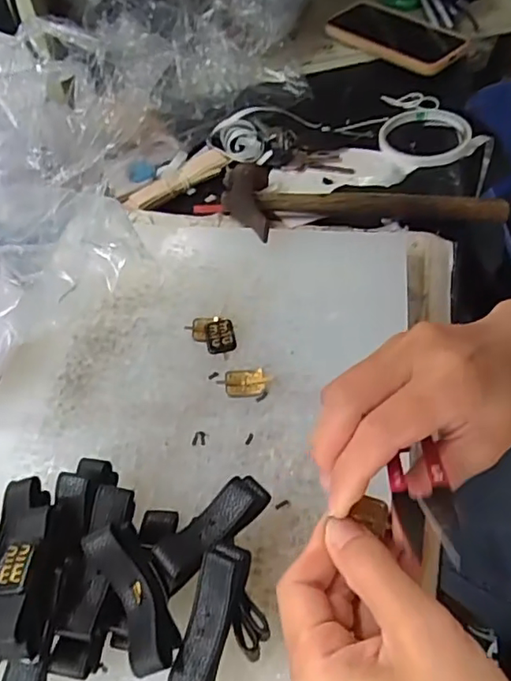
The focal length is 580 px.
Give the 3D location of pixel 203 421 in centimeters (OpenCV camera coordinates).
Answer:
(-3.1, 4.8, 34.3)

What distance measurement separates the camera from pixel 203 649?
0.815ft

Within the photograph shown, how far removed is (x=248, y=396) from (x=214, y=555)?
112 mm

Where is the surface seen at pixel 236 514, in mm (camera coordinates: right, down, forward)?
(-9, 83, 275)

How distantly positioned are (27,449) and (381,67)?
56.9 centimetres

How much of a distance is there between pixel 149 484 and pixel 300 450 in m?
0.086

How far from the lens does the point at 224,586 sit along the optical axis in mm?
254

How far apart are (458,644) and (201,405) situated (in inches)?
7.78

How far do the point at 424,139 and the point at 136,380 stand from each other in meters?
0.383

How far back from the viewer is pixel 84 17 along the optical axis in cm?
63.2

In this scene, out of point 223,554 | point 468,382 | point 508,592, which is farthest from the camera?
point 508,592

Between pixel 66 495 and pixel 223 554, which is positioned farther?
pixel 66 495

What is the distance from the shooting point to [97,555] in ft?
0.841

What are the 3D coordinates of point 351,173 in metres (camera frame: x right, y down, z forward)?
(0.091, -0.158, 0.546)

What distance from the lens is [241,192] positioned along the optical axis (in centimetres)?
46.8

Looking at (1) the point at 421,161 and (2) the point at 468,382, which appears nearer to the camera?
(2) the point at 468,382

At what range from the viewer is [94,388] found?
1.194 feet

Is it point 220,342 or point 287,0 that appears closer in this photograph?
point 220,342

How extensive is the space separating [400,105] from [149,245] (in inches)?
13.06

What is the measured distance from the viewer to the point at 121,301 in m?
0.411

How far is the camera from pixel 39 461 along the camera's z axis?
1.098ft

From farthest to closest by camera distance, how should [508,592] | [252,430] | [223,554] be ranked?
[508,592] → [252,430] → [223,554]

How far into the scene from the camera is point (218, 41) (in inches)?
21.32
